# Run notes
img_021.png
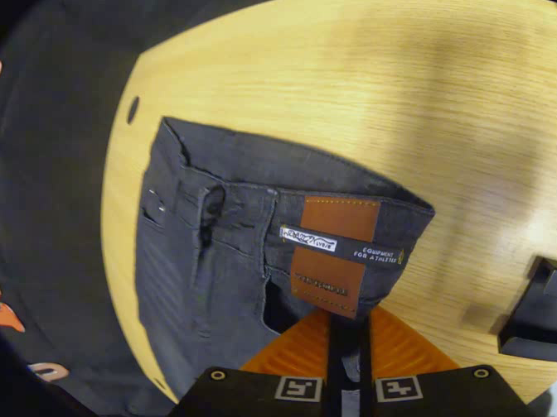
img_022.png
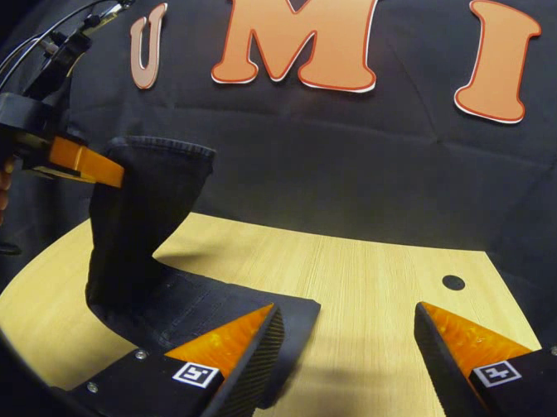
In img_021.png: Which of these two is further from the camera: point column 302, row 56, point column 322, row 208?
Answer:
The farther one is point column 302, row 56.
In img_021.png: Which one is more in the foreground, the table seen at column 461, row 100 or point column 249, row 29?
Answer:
The nearer one is the table seen at column 461, row 100.
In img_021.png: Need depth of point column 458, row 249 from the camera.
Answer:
Roughly 10.9 centimeters.
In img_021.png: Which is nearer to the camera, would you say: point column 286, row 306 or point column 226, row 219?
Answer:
Point column 286, row 306, it seems.
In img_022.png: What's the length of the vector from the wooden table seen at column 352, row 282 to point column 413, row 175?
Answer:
Estimated: 28.8 centimeters.
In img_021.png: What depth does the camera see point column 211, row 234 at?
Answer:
Point column 211, row 234 sits about 20.0 centimeters away.
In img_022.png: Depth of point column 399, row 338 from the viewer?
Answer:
About 36.0 centimeters from the camera.
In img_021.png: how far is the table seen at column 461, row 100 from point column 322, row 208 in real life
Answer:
Close to 9.9 centimeters.
